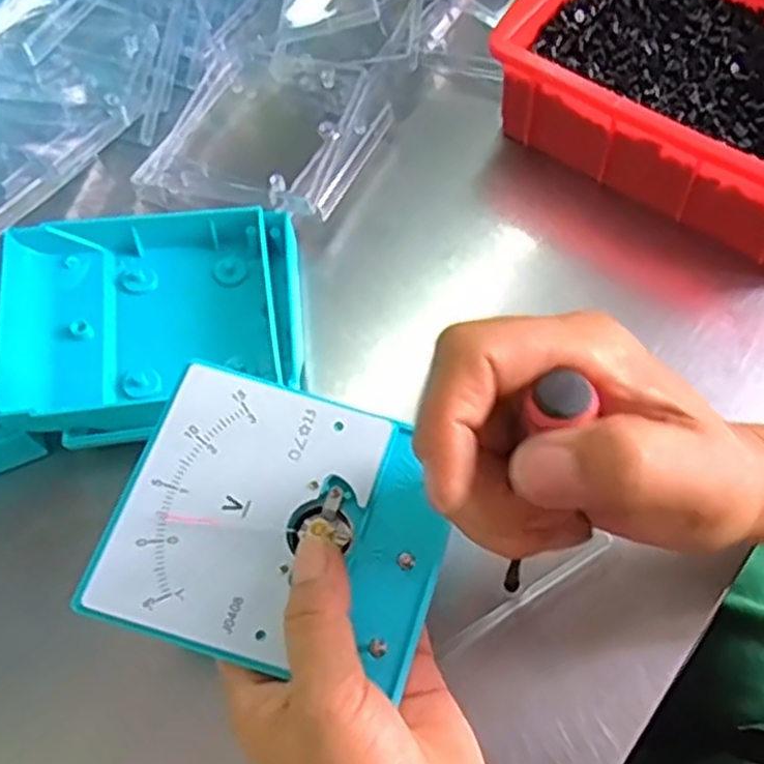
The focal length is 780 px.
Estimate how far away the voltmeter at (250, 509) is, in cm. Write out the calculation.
Edge pixels: (126, 485), (436, 580)
Actual size ≈ 11.4 cm
Size in the image = √((436 - 126)² + (580 - 485)²) = 324 px
Depth = focal length × actual size / size in the image = 780 × 11.4 / 324 = 27.4 cm
